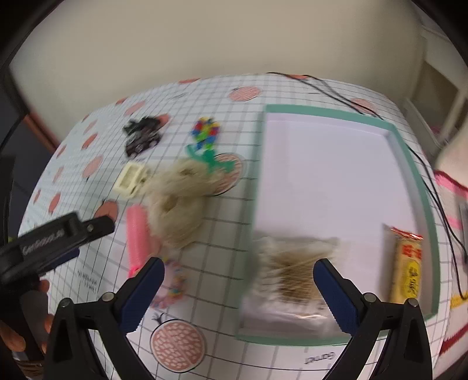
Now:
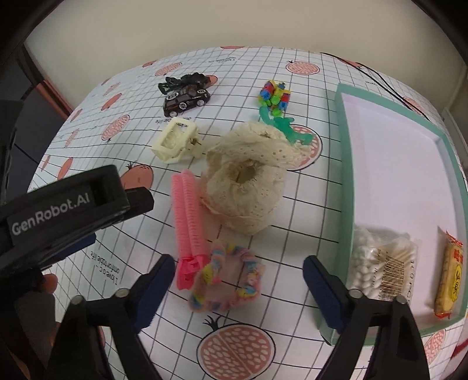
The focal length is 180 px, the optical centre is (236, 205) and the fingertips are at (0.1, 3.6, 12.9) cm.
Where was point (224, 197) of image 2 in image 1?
[156, 223]
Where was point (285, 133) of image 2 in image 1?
[209, 164]
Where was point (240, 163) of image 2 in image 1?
[169, 196]
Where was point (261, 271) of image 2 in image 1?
[184, 276]
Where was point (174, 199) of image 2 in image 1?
[127, 226]
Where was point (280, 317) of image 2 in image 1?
[205, 315]
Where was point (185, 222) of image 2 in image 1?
[134, 243]
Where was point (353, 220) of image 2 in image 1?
[256, 231]
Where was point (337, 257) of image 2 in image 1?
[245, 264]
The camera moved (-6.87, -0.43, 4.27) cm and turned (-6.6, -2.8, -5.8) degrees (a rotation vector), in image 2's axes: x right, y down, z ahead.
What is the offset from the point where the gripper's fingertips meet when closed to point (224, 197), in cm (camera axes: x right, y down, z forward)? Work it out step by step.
Match in image 1: (156, 223)
Lens distortion: too large to triangulate
Depth ≈ 14.3 cm
Right of the camera = (x - centre x) · depth / focal length = (224 - 236) · 14.3 / 180 = -1.0 cm
Down from the camera = (y - centre y) · depth / focal length = (197 - 205) · 14.3 / 180 = -0.6 cm
Offset = (right, down, depth) - fingertips = (-1.0, -0.6, 14.3) - (0.1, 3.6, 12.9) = (-1.1, -4.2, 1.4) cm
Between the fingers? no
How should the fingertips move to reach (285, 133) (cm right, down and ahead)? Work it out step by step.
Match in image 1: (209, 164)
Lens distortion: too large to triangulate
Depth ≈ 17.4 cm
Right of the camera ≈ 5.1 cm
Down from the camera ≈ -7.6 cm
Offset = (right, down, depth) - fingertips = (5.1, -7.6, 17.4) - (0.1, 3.6, 12.9) = (5.0, -11.2, 4.5) cm
Between the fingers? no
